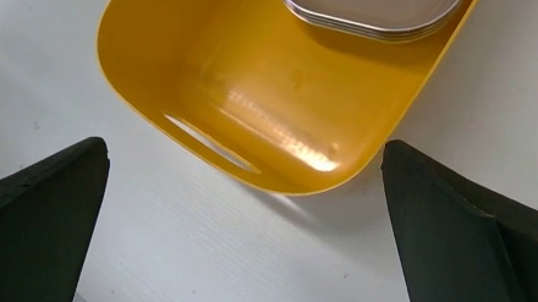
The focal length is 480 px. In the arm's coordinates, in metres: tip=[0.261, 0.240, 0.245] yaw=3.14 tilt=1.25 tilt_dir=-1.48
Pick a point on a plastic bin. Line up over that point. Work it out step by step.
Plastic bin: pixel (251, 67)
Going straight down, the gripper lands at: (340, 221)
Error right in the image: about -0.067 m
Error up in the image: about 0.126 m
Image right, in the arm's axes = (cos(yaw), sin(yaw)) = (cos(3.14), sin(3.14)) = (-1.000, 0.002)
Image up, in the arm's axes = (-sin(yaw), cos(yaw)) = (-0.002, -1.000)
Move = error right * image right + error up * image up = -0.067 * (-1.000, 0.002) + 0.126 * (-0.002, -1.000) = (0.067, -0.126) m
Target = tip + move = (0.261, 0.240) + (0.067, -0.126) = (0.328, 0.114) m
Distance to move = sqrt(0.067^2 + (-0.126)^2) = 0.143 m
Lined up before the move (within 0.02 m)? 0.143 >= 0.02, so no
